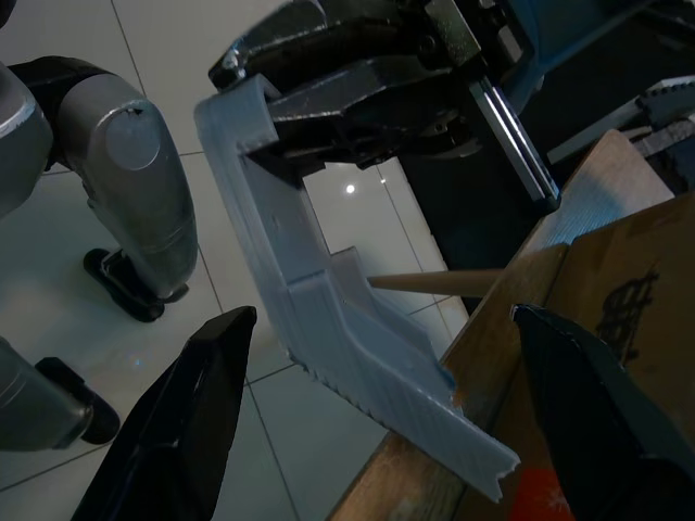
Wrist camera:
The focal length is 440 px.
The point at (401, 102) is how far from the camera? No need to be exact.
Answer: Around 4 inches
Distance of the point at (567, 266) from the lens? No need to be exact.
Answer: Around 16 inches
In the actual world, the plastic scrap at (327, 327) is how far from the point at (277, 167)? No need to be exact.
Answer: Around 2 inches
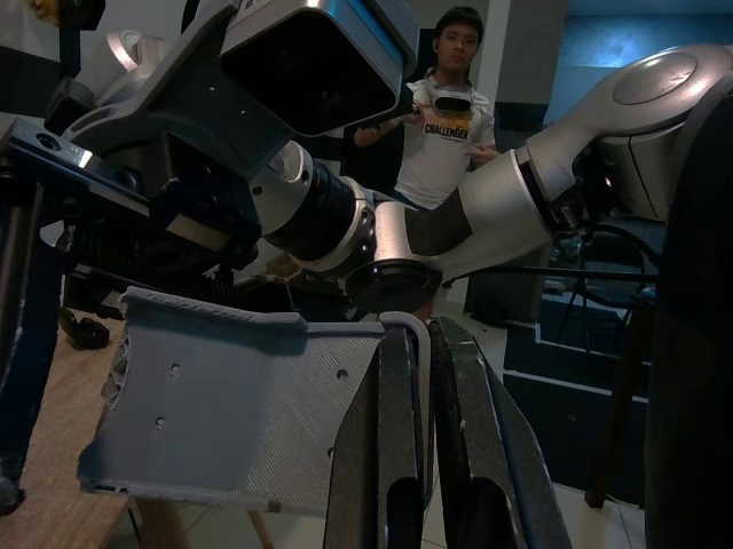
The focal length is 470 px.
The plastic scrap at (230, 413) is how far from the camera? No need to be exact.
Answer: Around 5 inches
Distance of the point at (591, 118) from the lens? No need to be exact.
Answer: Around 10 inches
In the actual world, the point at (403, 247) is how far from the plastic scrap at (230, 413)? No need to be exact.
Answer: Around 9 inches
